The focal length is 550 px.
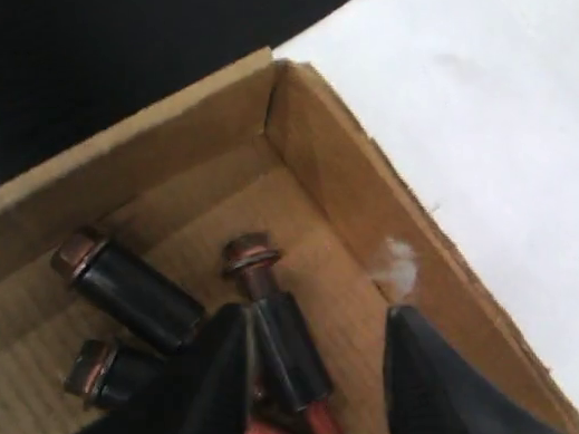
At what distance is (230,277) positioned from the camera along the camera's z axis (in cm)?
18.4

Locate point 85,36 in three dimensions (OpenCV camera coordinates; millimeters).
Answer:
(-72, -64, 196)

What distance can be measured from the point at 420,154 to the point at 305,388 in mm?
102

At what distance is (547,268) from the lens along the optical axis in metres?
0.217

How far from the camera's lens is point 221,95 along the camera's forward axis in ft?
0.524

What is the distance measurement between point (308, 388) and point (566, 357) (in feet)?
0.352

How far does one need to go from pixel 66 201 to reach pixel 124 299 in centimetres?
3.2

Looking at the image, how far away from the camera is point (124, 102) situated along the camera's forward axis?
0.633 feet

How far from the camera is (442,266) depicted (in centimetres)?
16.3

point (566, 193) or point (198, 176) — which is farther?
point (566, 193)

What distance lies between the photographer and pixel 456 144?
0.222m

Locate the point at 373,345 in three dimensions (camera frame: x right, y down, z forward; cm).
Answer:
(2.9, 4.4, 19.0)

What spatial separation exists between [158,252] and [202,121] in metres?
0.046

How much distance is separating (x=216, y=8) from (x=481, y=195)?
5.03 inches

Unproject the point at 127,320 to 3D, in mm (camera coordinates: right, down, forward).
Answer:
(-46, 29, 160)

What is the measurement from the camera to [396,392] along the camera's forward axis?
11.2 centimetres

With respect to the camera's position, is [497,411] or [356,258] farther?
[356,258]

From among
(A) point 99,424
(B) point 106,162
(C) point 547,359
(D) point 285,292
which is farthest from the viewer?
(C) point 547,359

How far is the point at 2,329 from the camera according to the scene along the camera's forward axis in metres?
0.163

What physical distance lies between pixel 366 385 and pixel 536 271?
84mm

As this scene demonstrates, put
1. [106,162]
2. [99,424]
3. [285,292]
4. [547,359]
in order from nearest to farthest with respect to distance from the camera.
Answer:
[99,424] < [106,162] < [285,292] < [547,359]

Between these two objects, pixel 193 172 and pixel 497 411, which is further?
pixel 193 172

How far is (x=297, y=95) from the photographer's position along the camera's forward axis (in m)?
0.170
